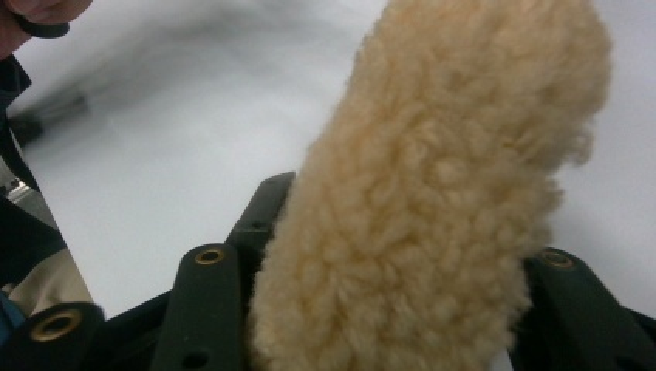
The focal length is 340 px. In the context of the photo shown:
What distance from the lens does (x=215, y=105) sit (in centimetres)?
22.0

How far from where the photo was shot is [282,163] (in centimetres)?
19.0

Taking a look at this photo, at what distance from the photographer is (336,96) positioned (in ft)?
0.675

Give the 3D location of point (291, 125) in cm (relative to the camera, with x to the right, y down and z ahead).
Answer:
(-2.1, -3.5, 20.1)

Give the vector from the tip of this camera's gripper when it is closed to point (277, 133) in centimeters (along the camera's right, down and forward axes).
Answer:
(-3.8, -3.7, 8.8)

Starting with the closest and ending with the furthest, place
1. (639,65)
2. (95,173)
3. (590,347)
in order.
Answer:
(590,347)
(639,65)
(95,173)

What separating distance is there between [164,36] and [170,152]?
11.8 centimetres

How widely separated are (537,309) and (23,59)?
0.397m

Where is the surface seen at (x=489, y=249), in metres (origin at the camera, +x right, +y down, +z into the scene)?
(0.031, 0.012, 0.063)

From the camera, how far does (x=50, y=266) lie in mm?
270

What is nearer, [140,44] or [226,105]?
[226,105]

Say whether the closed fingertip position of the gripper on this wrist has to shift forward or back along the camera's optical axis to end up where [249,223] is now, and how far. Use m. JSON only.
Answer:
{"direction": "back", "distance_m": 0.031}

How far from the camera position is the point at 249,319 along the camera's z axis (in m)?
0.062

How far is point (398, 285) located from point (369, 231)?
1.1cm

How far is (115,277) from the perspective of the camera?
17.6 cm

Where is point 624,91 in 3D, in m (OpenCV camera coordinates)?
(0.154, -0.048, 0.174)

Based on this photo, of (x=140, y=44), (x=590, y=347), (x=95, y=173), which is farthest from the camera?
(x=140, y=44)

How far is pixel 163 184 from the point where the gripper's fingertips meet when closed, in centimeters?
13.7

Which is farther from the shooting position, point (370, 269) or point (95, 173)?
point (95, 173)

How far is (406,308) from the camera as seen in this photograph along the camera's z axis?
60 mm

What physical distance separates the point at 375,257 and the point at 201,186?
0.507 feet

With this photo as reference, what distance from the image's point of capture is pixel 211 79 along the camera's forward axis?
232 millimetres

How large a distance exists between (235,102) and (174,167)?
57 mm

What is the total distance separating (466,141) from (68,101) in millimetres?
293

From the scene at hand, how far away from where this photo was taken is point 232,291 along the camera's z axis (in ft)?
0.209

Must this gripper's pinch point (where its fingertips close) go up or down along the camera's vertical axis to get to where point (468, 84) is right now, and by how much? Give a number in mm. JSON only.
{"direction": "up", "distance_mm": 26}

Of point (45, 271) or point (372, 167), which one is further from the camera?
point (45, 271)
